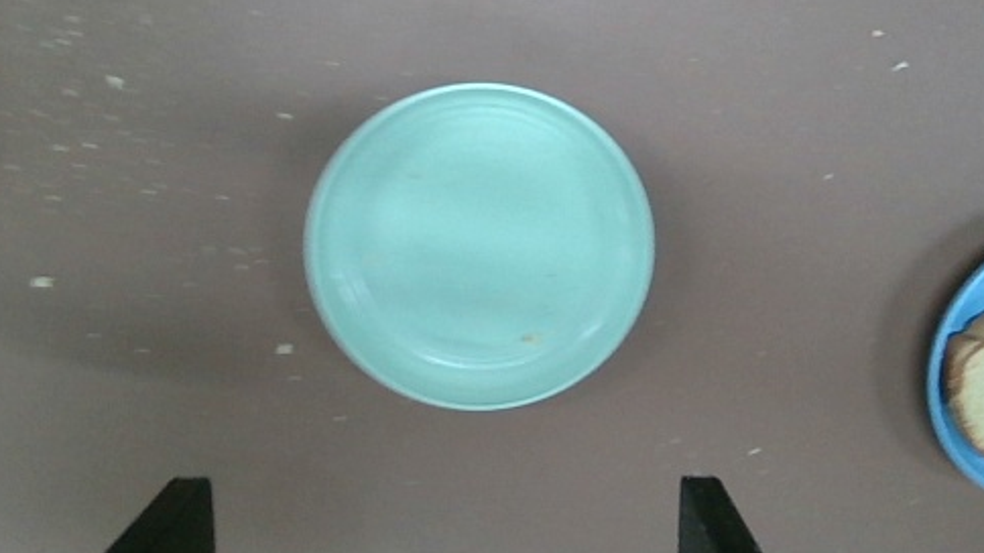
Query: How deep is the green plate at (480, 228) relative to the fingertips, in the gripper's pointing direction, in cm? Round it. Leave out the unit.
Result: 31
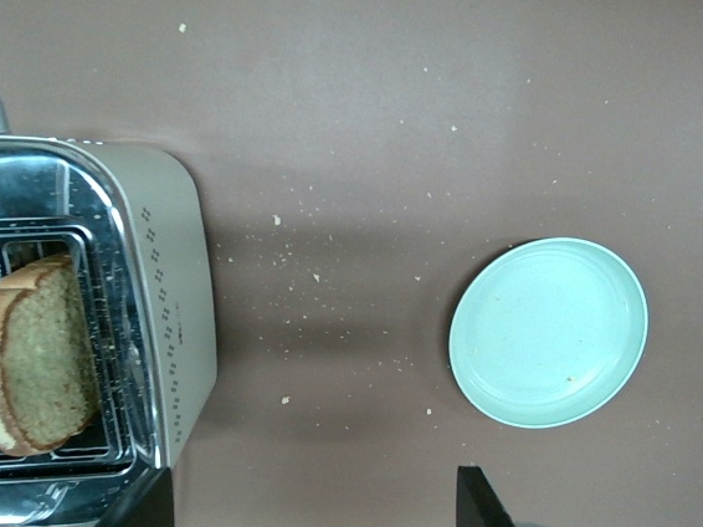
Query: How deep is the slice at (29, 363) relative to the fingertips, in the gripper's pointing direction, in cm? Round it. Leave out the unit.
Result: 10
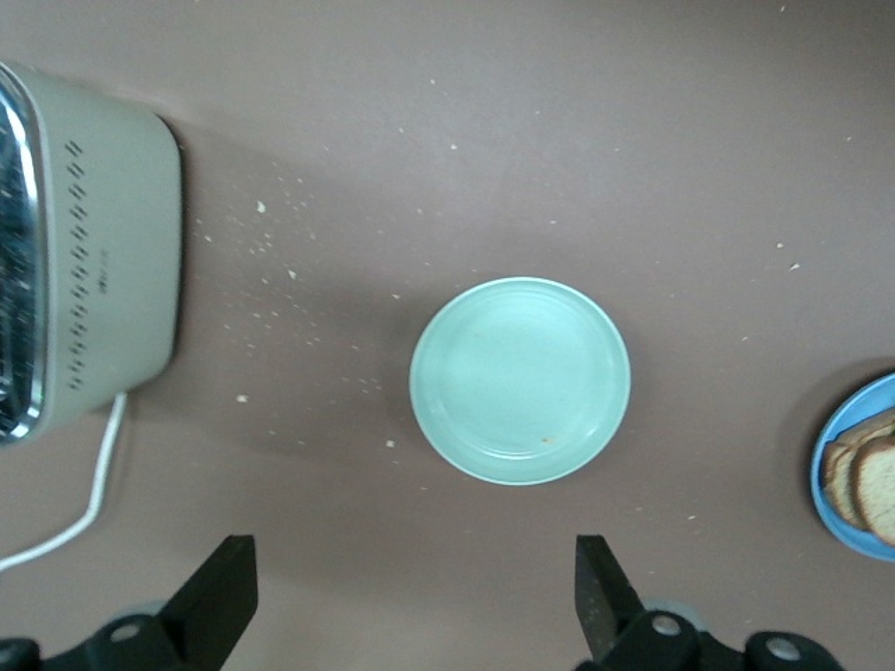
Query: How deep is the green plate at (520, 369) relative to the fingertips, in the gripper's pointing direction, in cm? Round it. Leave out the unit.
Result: 35
